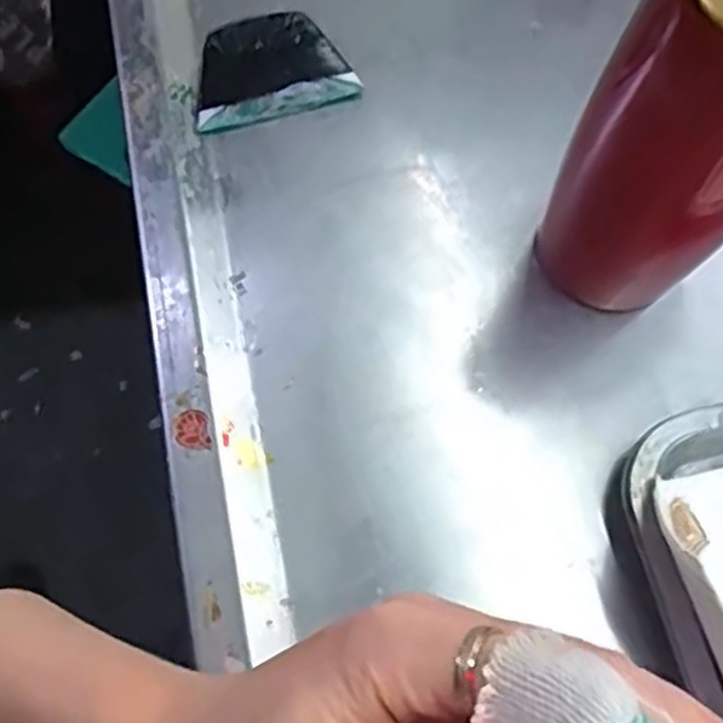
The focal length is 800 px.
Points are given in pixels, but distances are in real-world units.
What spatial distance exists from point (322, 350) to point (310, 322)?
0.017 m

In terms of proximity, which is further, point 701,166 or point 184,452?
point 184,452

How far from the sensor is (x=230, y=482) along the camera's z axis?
0.362 metres

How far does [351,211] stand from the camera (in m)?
0.430

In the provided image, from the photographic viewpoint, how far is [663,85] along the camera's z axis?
1.018 feet

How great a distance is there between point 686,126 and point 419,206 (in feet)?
0.489

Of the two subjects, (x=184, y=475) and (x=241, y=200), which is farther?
(x=241, y=200)

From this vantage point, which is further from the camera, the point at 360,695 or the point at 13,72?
the point at 13,72

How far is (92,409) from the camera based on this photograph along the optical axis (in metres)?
1.095

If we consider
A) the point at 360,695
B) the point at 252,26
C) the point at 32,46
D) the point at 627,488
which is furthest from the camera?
the point at 32,46

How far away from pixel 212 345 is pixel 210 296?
27 millimetres

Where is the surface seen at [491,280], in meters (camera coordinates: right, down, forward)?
(0.066, -0.041, 0.420)

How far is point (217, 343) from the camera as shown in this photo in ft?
1.275

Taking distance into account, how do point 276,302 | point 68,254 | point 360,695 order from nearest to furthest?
1. point 360,695
2. point 276,302
3. point 68,254

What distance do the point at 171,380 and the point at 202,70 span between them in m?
0.186

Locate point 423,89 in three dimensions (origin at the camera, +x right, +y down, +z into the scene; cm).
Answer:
(3.4, -15.1, 45.9)

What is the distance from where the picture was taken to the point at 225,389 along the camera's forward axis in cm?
37.9

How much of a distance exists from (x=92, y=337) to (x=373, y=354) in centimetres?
81.5

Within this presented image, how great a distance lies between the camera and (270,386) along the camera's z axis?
1.255 feet

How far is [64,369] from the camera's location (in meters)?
1.098

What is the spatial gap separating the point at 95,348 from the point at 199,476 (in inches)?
31.83

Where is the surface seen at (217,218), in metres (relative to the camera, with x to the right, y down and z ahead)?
(-0.075, -0.074, 0.417)

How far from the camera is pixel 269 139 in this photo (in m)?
0.443
